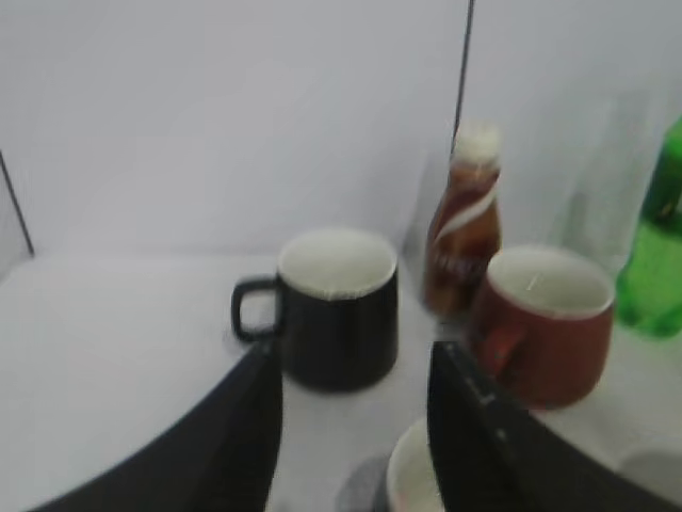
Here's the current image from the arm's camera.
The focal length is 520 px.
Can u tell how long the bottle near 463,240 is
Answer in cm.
Roughly 15.7 centimetres.
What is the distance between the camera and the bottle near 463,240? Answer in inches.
Roughly 15.7 inches.
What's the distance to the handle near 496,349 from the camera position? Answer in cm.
Roughly 31.6 centimetres.
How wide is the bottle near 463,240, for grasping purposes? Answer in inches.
Roughly 1.9 inches.
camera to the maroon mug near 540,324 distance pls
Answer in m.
Roughly 0.318 metres.
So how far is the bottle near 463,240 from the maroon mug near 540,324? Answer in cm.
Roughly 9.9 centimetres.
